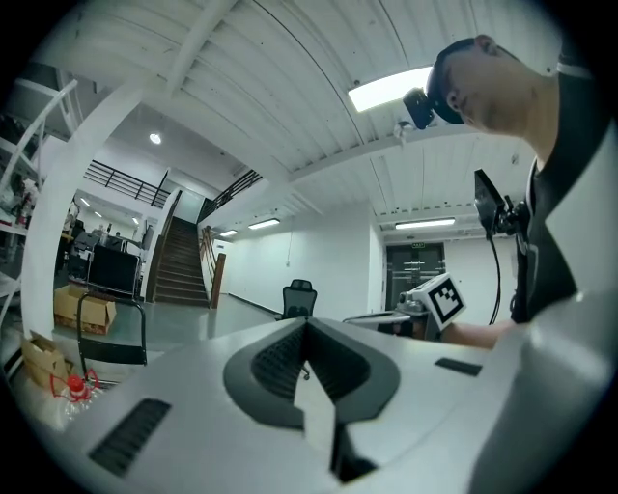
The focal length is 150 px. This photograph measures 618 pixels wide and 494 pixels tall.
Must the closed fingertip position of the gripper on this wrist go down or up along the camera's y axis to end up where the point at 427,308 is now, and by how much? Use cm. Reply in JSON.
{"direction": "down", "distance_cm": 3.3}

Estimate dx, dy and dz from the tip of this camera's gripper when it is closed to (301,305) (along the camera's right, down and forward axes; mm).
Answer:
(-92, 811, 1940)

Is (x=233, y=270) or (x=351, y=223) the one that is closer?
(x=351, y=223)

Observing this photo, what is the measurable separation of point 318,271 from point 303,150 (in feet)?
7.200

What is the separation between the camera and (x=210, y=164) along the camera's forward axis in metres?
5.659

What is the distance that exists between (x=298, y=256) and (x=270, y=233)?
140.1 cm

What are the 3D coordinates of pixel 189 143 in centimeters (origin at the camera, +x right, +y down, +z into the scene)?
(-471.7, -416.3, 413.7)

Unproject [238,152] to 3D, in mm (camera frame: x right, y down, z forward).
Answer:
(-899, -1237, 1618)

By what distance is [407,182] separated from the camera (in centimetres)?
202.8

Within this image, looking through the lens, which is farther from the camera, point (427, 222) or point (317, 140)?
point (427, 222)

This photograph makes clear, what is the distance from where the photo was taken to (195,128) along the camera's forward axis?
45.55 inches

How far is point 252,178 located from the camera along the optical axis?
3492 millimetres

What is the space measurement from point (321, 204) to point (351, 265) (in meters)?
1.395

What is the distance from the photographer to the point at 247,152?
1.686 m

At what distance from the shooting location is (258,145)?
1.721 m

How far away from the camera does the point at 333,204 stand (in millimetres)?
3034

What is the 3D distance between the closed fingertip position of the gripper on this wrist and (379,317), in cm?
14.7

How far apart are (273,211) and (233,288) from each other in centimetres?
316.6

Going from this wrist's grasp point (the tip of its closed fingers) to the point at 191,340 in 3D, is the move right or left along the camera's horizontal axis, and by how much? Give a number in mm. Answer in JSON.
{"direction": "left", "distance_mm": 1371}

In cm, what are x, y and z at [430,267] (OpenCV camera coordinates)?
(380.1, 65.4, 371.1)

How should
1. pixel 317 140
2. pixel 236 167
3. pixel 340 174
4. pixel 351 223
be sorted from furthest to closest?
pixel 236 167 > pixel 351 223 > pixel 340 174 > pixel 317 140

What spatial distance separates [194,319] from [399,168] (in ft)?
13.061

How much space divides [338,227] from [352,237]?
0.413m

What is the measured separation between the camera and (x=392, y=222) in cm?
306.4

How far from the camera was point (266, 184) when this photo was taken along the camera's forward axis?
2636mm

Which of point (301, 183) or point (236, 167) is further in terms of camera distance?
point (236, 167)

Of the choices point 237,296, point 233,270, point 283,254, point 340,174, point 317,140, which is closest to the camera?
point 317,140
